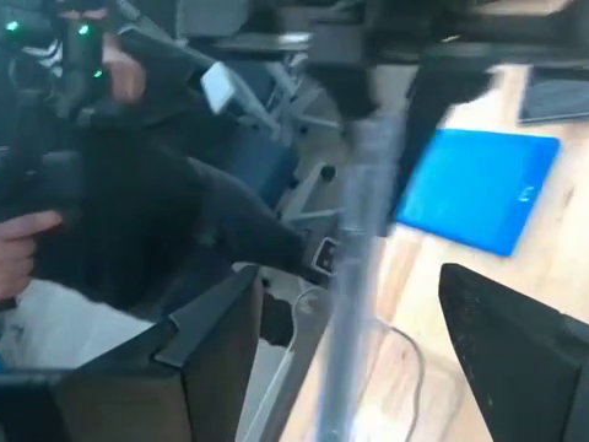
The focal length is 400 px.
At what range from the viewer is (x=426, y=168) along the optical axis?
1.648 ft

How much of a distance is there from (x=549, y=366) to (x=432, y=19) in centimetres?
12.4

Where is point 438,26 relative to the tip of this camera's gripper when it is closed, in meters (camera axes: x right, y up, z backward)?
(0.035, 0.088, -0.030)

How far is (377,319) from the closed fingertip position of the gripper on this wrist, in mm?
384

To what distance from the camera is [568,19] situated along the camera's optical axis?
0.130 meters

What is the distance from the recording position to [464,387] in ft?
1.215

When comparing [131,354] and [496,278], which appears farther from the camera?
[496,278]

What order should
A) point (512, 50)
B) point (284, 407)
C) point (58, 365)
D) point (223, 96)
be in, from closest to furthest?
point (512, 50) < point (284, 407) < point (223, 96) < point (58, 365)

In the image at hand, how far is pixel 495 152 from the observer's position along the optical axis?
44.2cm

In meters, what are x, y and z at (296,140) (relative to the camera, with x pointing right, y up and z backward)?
(0.013, 0.452, -2.236)

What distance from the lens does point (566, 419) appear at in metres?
0.059

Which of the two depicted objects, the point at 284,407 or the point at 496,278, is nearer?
the point at 496,278

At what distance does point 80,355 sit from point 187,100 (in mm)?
2243

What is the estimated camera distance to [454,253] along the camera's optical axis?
438 mm

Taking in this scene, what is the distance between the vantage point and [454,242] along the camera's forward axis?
44.3 centimetres

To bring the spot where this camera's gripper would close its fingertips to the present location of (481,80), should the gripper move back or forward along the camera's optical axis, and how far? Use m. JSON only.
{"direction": "forward", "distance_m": 0.035}

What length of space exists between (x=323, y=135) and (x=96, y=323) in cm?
212.3

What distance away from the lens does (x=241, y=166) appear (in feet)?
5.000

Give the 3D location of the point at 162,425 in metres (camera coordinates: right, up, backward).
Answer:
(-0.017, -0.027, -0.052)

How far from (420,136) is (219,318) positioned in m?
0.113

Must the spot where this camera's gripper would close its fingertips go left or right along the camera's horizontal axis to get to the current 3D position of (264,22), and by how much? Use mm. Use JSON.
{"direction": "left", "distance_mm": 29}

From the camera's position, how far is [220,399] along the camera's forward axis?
0.242 feet

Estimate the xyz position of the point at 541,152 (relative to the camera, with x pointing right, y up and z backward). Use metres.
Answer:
(0.264, 0.073, -0.406)

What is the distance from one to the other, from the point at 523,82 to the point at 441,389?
0.370m

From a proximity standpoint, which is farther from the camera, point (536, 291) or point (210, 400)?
point (536, 291)

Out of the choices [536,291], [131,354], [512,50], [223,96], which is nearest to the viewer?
[131,354]

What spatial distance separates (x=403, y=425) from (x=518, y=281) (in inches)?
7.31
